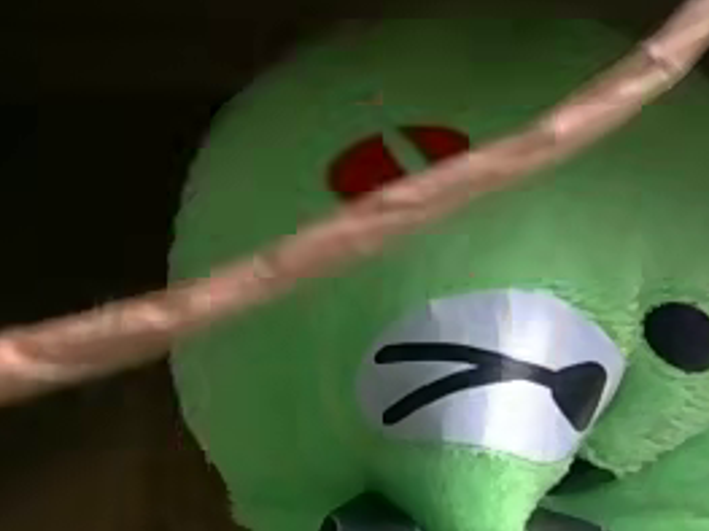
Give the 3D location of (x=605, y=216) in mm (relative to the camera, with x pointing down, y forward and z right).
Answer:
(-4, 93, 22)

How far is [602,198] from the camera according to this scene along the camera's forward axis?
9.4 cm

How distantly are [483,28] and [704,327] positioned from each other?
0.035 meters

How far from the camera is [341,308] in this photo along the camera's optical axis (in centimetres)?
9.0

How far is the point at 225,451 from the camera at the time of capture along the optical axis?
0.100 metres

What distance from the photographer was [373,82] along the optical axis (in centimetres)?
10.0

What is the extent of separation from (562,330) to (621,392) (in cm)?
1.1

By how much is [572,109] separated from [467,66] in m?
0.013

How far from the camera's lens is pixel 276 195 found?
9.7cm

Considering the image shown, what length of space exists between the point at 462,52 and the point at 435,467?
40 mm

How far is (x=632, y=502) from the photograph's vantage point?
9.6cm

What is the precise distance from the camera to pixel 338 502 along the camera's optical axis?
3.61 inches

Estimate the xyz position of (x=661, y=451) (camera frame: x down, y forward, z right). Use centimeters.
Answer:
(1.7, 9.5, 2.8)

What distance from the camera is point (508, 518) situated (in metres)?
0.083

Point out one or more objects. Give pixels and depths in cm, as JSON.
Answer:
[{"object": "green plush toy", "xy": [521, 330], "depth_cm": 8.6}]
